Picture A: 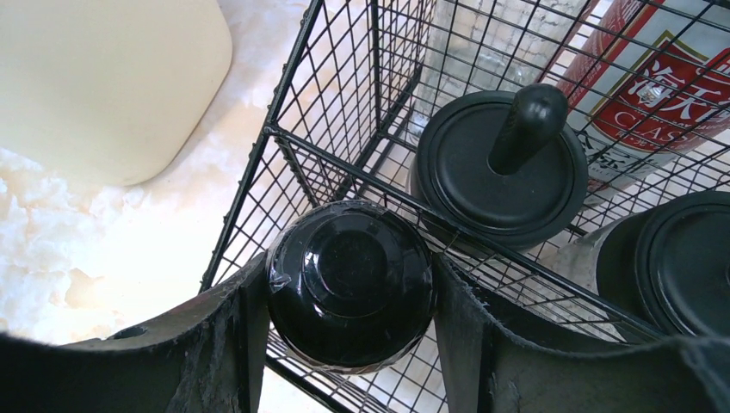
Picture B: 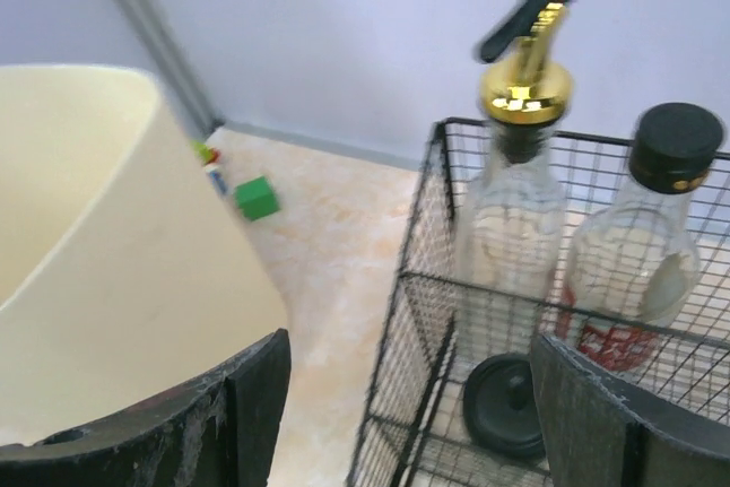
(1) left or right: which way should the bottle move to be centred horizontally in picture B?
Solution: Left
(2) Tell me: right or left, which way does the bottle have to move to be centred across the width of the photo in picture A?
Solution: Left
